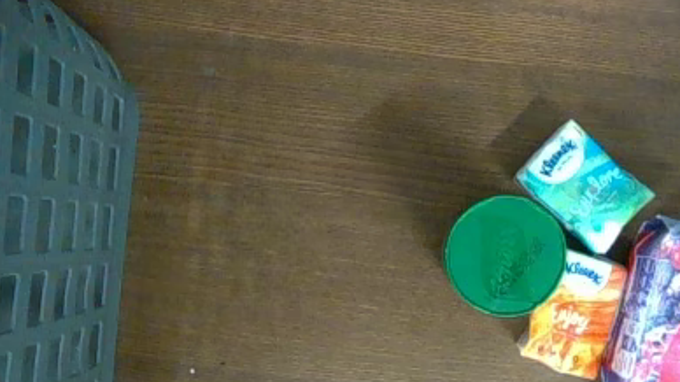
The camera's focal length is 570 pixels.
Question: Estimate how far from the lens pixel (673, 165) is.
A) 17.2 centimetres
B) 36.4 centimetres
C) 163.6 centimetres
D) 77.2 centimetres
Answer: B

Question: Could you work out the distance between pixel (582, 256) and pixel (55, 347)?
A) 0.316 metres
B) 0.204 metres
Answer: A

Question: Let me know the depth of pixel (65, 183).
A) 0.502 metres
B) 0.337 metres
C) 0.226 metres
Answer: B

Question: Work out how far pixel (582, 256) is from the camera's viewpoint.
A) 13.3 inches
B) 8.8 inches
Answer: A

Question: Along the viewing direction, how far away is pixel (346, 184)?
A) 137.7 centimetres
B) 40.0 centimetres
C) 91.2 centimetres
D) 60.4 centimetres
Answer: B

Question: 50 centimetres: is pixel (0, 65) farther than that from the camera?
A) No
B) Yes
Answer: A

